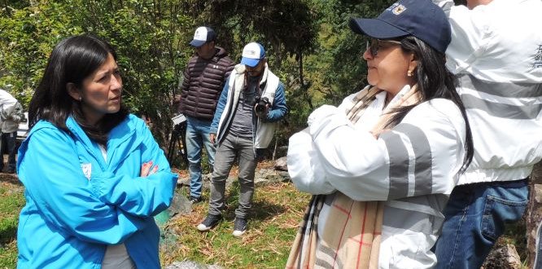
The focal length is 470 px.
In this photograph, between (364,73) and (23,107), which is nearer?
(364,73)

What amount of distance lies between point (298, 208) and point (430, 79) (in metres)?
4.54

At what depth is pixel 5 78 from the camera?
25.5 ft

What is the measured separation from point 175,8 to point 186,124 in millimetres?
2763

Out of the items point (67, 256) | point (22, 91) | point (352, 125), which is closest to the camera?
point (352, 125)

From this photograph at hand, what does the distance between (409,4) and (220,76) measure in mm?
4236

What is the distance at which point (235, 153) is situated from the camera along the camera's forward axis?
5141mm

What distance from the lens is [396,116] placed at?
64.1 inches

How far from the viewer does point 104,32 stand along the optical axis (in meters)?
7.25

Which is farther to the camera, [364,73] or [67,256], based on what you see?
[364,73]

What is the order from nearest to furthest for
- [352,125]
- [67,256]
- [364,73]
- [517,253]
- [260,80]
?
[352,125], [67,256], [517,253], [260,80], [364,73]

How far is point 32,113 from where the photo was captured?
7.34ft

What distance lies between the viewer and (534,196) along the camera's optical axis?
12.5 ft

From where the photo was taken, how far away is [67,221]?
1.96m

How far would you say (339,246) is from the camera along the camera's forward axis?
1659 millimetres

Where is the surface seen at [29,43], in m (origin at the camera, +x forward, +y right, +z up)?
(7.64, -3.90, 1.47)

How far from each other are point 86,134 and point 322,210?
45.3 inches

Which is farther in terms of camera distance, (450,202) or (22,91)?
(22,91)

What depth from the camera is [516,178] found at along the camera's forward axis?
2.27m

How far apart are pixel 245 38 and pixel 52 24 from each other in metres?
3.32

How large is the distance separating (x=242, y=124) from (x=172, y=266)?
66.3 inches

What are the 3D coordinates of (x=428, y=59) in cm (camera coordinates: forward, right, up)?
(163, 54, 26)

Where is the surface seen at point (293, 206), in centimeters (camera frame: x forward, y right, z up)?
(606, 29, -92)
